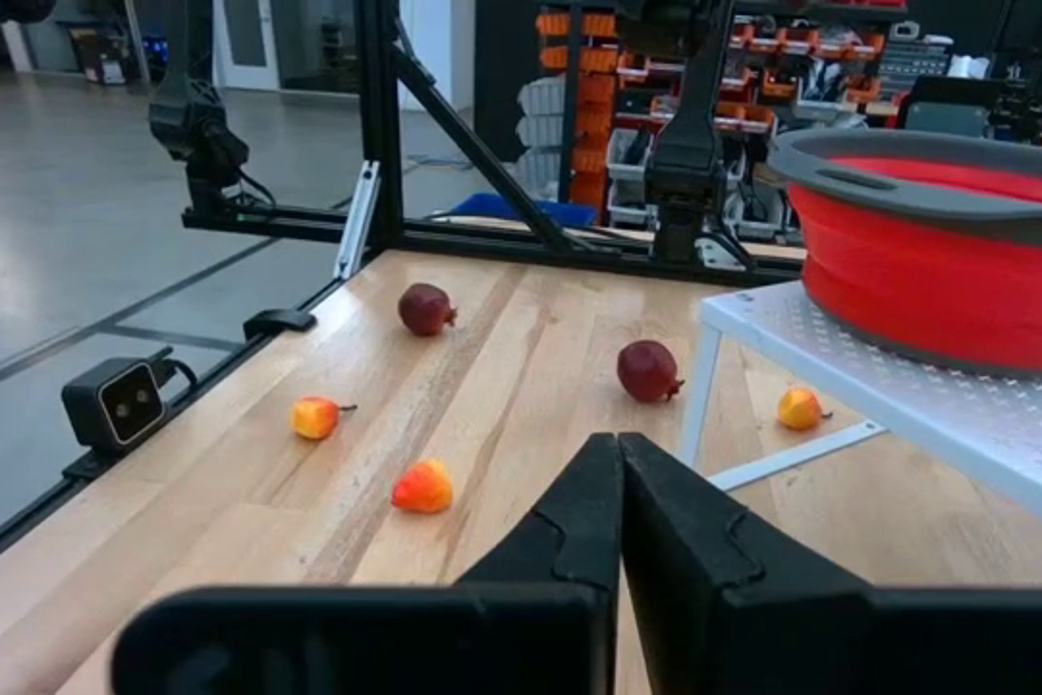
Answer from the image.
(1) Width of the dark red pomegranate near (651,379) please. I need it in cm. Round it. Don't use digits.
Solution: Four centimetres
